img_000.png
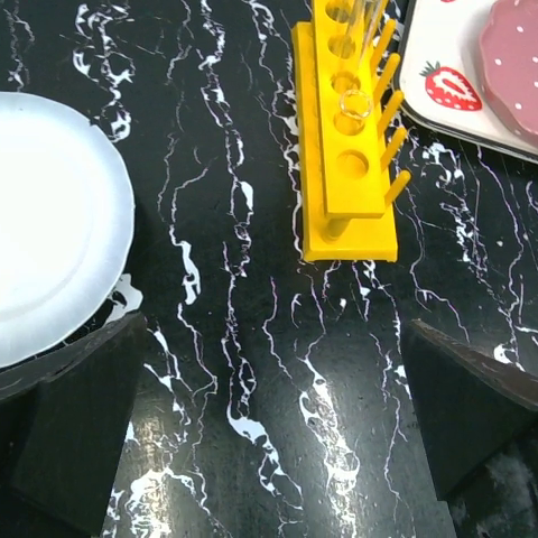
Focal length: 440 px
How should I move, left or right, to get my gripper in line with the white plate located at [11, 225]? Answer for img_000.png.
Easy: left.
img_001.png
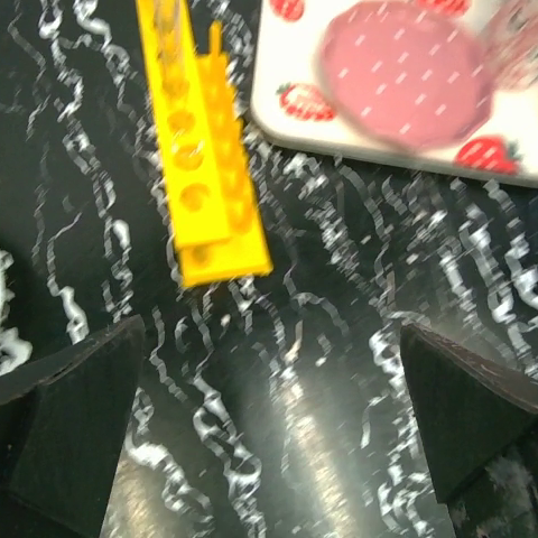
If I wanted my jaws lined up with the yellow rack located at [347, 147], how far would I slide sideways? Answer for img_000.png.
Should be 0.045 m right.
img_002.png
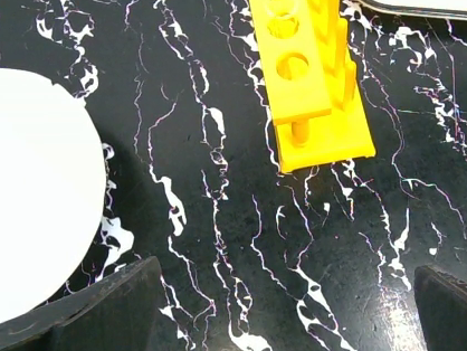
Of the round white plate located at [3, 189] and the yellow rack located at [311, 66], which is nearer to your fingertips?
My pick is the yellow rack.
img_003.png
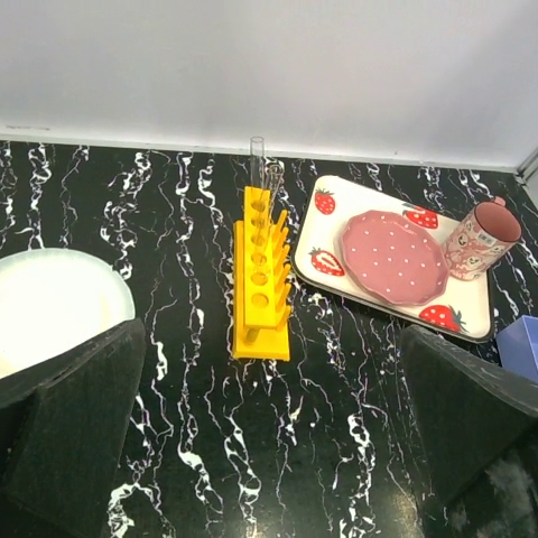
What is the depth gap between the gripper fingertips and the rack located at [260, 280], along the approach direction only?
That'd be 0.277 m.
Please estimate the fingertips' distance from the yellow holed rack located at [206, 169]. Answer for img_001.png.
It measures 0.202 m.
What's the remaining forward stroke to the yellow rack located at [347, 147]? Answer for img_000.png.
Close to 0.170 m.
